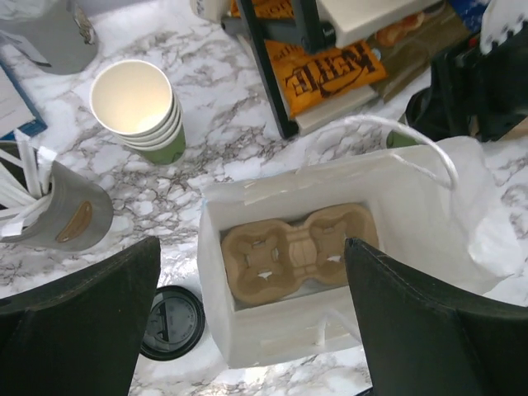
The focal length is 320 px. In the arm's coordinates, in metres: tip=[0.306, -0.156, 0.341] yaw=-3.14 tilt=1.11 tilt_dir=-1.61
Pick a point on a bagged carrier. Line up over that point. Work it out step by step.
Bagged carrier: at (297, 252)
Spot straight below the gripper: (244, 266)
Error right in the picture ~ 0.070 m
Error up in the picture ~ 0.019 m
Picture right, in the arm's axes = (cos(yaw), sin(yaw)) = (cos(-3.14), sin(-3.14)) = (-1.000, -0.002)
Picture up, in the arm's axes = (-sin(yaw), cos(yaw)) = (0.002, -1.000)
Move = error right * picture right + error up * picture up = 0.070 * (-1.000, -0.002) + 0.019 * (0.002, -1.000) = (-0.070, -0.019) m
New position = tip + move = (0.306, -0.156) + (-0.070, -0.019) = (0.236, -0.175) m
Distance to move = sqrt((-0.070)**2 + (-0.019)**2) = 0.073 m
Lined up to begin with (within 0.02 m)? 0.073 >= 0.02, so no
